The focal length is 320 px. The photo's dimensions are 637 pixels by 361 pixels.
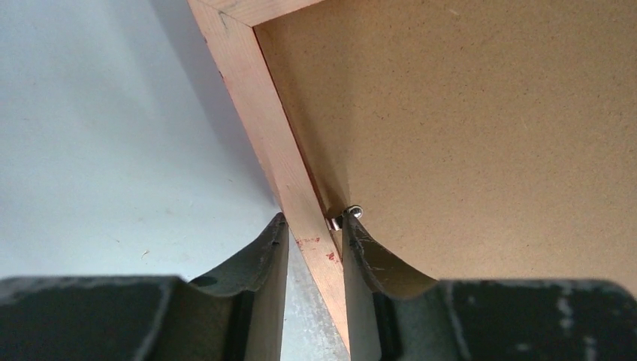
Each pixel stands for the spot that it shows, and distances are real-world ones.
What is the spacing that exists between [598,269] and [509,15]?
0.568 ft

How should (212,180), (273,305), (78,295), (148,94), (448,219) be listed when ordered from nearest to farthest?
(78,295), (273,305), (148,94), (212,180), (448,219)

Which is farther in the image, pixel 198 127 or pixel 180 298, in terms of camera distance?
pixel 198 127

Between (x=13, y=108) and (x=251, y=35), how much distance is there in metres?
0.094

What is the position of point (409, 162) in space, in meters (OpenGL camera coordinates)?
(0.042, 0.008, -0.152)

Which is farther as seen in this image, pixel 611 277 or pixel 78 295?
pixel 611 277

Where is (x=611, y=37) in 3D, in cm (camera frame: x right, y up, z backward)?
(12.0, 5.9, -13.2)

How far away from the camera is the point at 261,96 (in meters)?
0.129

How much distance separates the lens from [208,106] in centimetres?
13.0

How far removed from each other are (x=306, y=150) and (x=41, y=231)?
126 mm

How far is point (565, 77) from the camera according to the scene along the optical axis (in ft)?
0.455

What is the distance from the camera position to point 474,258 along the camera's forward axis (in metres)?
0.185

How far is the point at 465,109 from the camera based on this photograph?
141 millimetres

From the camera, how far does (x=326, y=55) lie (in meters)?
0.126

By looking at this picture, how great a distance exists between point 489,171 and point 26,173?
0.206 meters

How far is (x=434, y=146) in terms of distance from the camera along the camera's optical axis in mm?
149

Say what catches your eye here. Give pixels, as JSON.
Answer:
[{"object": "small metal clip", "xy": [357, 212]}]

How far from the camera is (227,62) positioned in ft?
0.394
